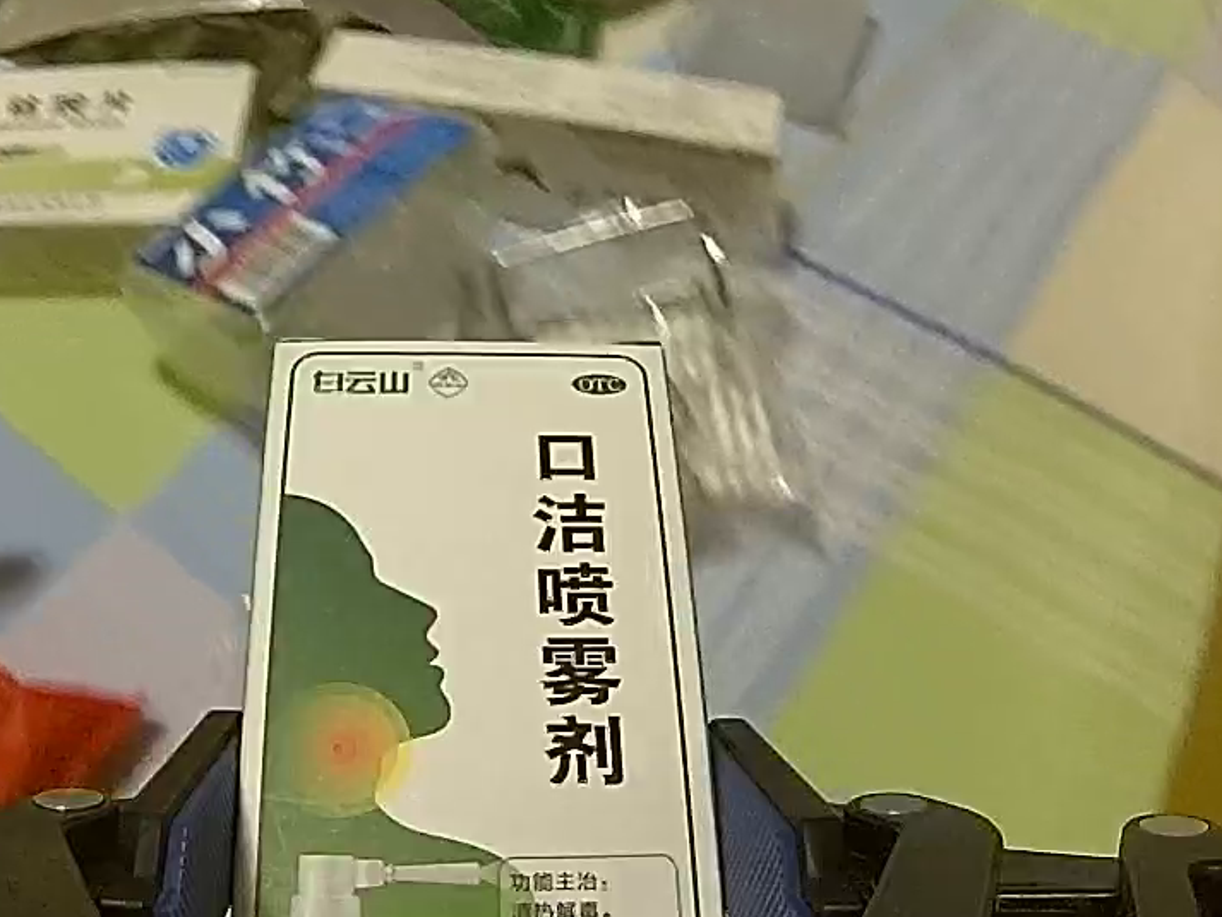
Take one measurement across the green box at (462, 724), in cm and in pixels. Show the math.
True size ~ 4.8 cm
Endpoints: (244, 724), (706, 724)
Apparent size = 706 - 244 = 462 px
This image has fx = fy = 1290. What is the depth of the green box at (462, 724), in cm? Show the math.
Distance = focal length * true size / apparent size = 1290 * 4.8 / 462 = 13.4 cm
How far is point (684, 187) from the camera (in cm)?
32.8
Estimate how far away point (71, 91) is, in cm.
34.6
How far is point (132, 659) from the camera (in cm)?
26.4
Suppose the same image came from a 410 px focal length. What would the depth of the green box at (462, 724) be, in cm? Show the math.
Distance = focal length * true size / apparent size = 410 * 4.8 / 462 = 4.3 cm
